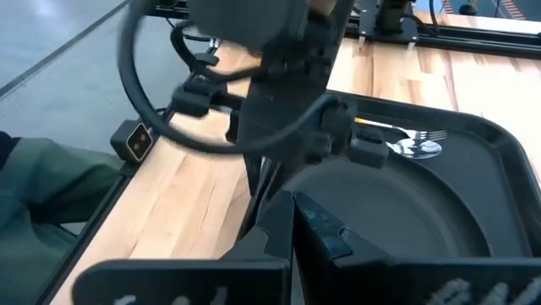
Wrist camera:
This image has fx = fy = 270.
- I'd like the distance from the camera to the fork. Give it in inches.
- 17.3 in
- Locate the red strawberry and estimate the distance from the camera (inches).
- I can't answer that: there isn't a red strawberry in the photo.
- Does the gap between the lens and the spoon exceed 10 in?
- yes
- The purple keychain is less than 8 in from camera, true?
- I don't see any purple keychain in this image.
